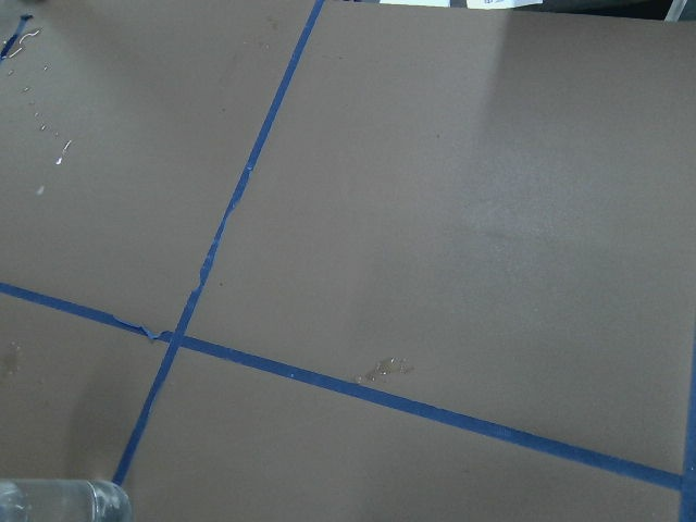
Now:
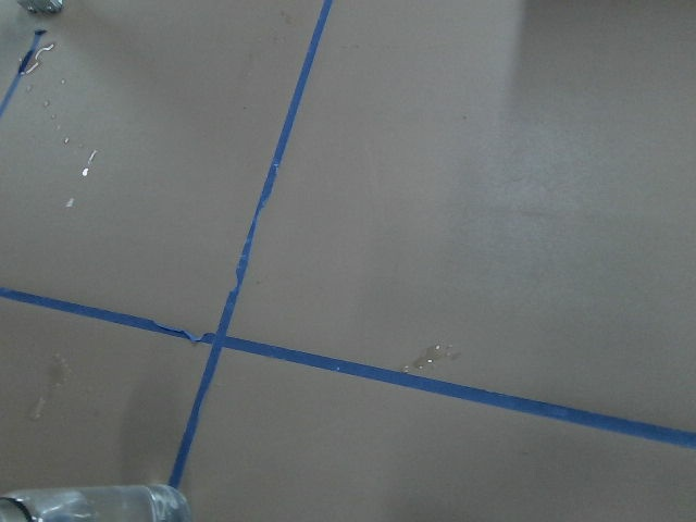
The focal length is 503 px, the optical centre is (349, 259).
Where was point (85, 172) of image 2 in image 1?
[59, 161]
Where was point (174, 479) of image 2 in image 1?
[119, 475]
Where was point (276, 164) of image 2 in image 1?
[250, 168]
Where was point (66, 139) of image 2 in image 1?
[43, 126]
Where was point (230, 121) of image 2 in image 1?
[207, 121]
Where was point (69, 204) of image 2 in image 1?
[39, 192]
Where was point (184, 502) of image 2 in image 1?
[126, 501]
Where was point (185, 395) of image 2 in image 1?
[137, 392]
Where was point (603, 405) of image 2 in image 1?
[546, 428]
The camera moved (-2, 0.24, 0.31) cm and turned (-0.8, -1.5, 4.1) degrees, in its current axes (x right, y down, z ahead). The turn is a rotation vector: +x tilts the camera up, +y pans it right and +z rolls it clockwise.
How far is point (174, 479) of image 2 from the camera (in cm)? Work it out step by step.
In image 1: (119, 475)
Lens distortion: small
Corrected for the turn = (119, 475) rotated by (0.8, 1.5, -4.1) degrees = (151, 480)
Disparity in x = 151 - 174 = -23 px
Pixels from centre = 151 - 349 = -198 px
Depth = (focal length * move right - pixels from centre * move ahead) / disparity = (503 * (-2) - (-198) * 0.31) / (-23) = (-1006 - (-61.38)) / (-23) = -944.62 / (-23) = 41.1 cm
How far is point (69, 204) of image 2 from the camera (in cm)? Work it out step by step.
In image 1: (39, 192)
Lens distortion: small
Corrected for the turn = (39, 192) rotated by (0.8, 1.5, -4.1) degrees = (52, 208)
Disparity in x = 52 - 69 = -17 px
Pixels from centre = 52 - 349 = -297 px
Depth = (focal length * move right - pixels from centre * move ahead) / disparity = (503 * (-2) - (-297) * 0.31) / (-17) = (-1006 - (-92.07)) / (-17) = -913.93 / (-17) = 53.8 cm
